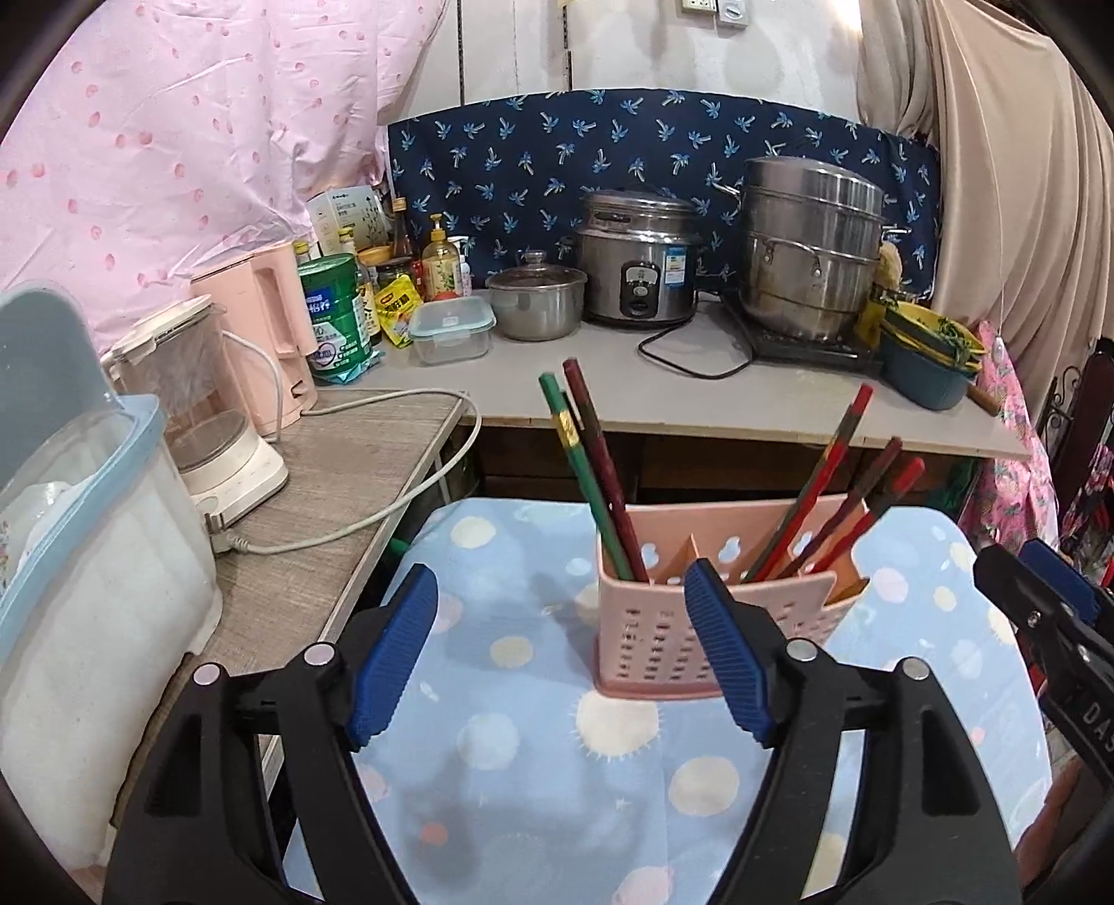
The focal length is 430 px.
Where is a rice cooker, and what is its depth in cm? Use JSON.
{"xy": [636, 268], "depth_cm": 70.4}
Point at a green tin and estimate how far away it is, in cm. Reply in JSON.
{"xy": [339, 312], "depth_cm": 59.3}
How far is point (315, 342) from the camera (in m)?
0.467
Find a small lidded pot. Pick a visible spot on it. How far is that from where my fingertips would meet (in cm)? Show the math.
Where the fingertips would meet: at (557, 562), depth ~ 13.1 cm
Small lidded pot: at (536, 298), depth ~ 70.9 cm
Forward = object depth - fingertip depth = 70.9 - 13.1 = 57.8 cm
Right of the fingertips ~ -3.8 cm
Down from the fingertips ~ -29.8 cm
Distance = sqrt(forward**2 + right**2 + down**2) = sqrt(57.8**2 + (-3.8)**2 + (-29.8)**2) = 65.1 cm
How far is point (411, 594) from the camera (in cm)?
9.5
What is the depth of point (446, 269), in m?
0.845
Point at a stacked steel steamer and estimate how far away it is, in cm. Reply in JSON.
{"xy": [808, 250], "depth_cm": 54.6}
